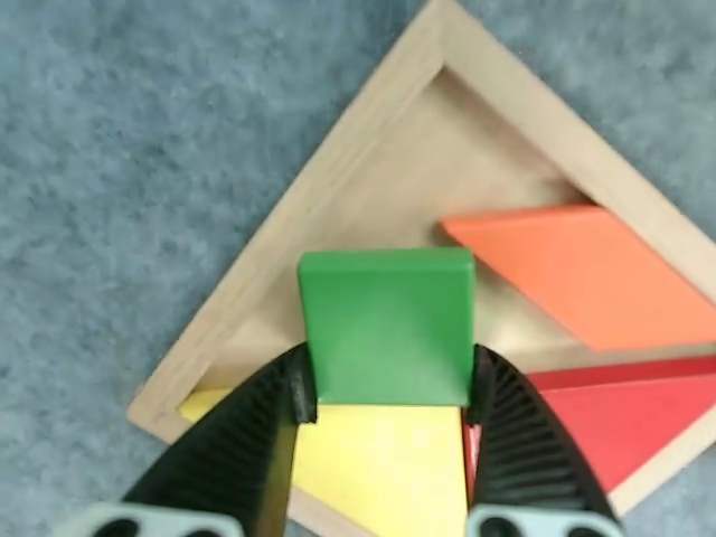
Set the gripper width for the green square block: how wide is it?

3.5 cm

